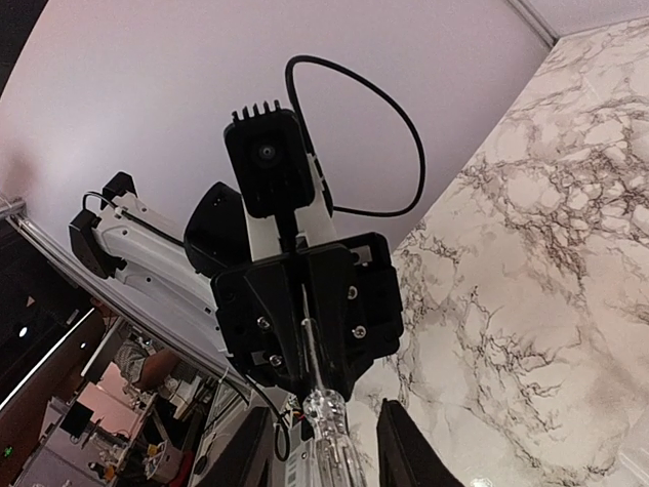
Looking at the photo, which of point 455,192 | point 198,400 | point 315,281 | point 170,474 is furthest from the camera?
point 170,474

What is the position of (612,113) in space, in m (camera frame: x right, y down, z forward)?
(0.332, -0.148, 0.293)

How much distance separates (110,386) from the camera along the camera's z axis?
3.28 meters

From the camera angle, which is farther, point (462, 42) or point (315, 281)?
point (462, 42)

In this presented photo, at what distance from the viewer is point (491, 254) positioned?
0.37 m

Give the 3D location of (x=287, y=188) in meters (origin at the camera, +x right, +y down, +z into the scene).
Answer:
(-0.018, -0.027, 0.172)

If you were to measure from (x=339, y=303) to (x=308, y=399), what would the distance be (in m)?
0.05

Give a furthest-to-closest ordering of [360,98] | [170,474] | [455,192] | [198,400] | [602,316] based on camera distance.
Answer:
[170,474], [198,400], [360,98], [455,192], [602,316]

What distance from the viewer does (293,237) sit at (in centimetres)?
19.4

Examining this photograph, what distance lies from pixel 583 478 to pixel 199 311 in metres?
0.43

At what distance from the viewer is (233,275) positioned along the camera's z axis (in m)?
0.18

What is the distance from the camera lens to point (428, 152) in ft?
2.05

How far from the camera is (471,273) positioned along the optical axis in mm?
387

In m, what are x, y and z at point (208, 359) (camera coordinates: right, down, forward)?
(-0.263, 0.264, 0.747)

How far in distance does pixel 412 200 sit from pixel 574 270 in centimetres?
41.3

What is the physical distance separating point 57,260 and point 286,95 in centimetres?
61.4

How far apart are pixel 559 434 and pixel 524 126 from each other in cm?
44.1

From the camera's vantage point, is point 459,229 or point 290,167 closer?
point 290,167

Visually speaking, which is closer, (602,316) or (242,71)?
(602,316)

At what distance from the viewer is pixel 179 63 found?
554 millimetres

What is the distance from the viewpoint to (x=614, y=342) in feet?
0.60

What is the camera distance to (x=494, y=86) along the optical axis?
1.943ft

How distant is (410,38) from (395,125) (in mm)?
172
